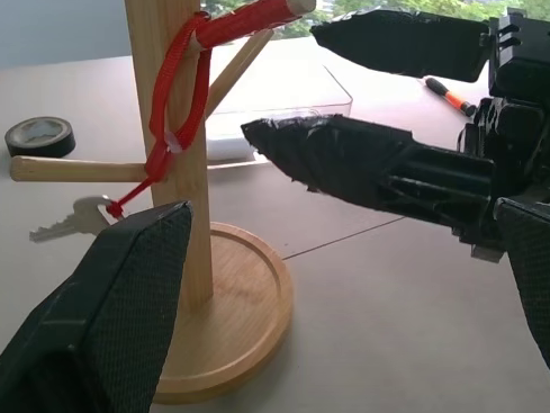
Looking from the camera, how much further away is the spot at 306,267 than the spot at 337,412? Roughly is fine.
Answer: approximately 9cm
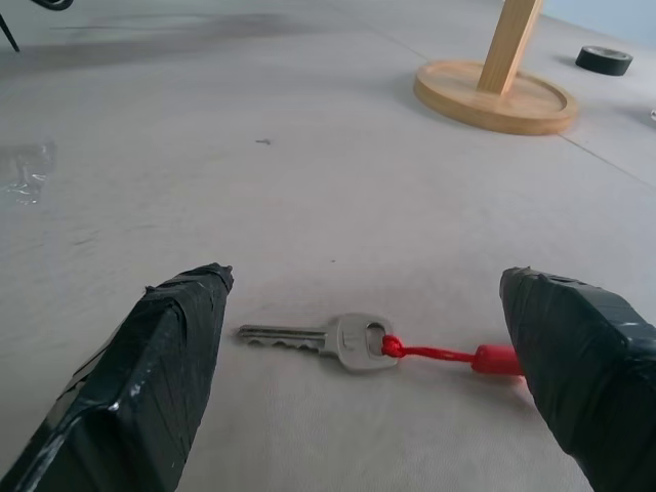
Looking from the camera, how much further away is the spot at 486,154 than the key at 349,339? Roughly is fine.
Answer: approximately 12cm
